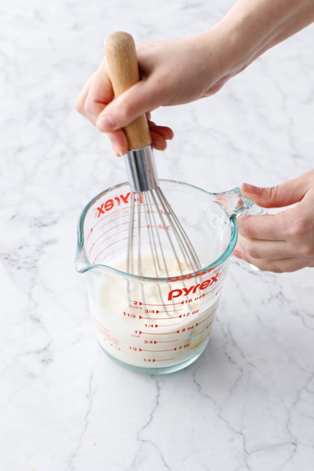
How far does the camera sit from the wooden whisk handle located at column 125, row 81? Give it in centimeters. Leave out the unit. 59
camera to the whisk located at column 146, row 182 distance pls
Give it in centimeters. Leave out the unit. 62
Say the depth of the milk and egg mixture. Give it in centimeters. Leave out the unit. 66
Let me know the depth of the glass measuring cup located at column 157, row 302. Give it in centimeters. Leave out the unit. 67
